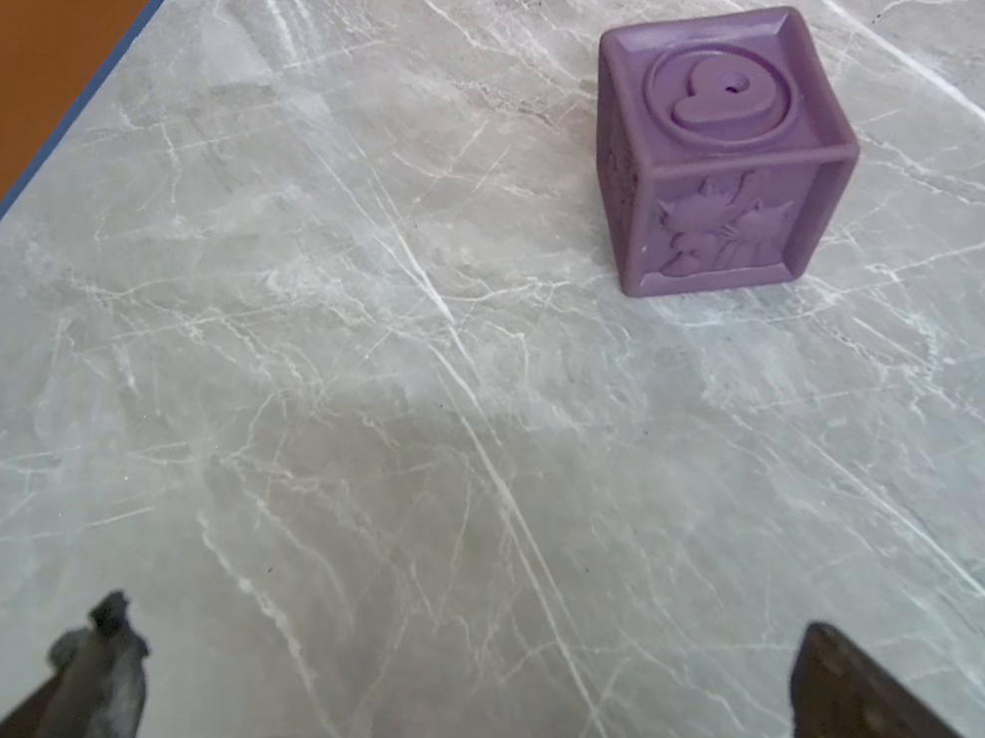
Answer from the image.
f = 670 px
In the gripper's forward direction, the gap from the tips to the dark purple cube measures 0.104 meters.
The horizontal offset in the image from the tool tip to the dark purple cube is 0.065 meters right.
